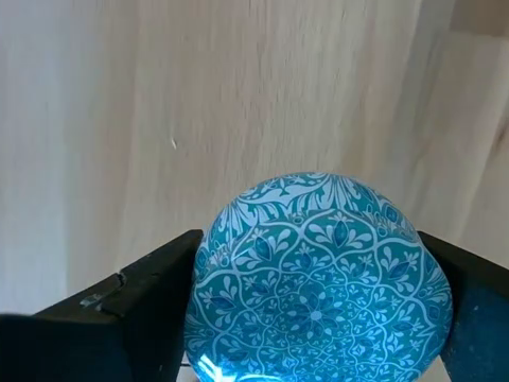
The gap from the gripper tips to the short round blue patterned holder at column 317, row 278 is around 1.4 inches.
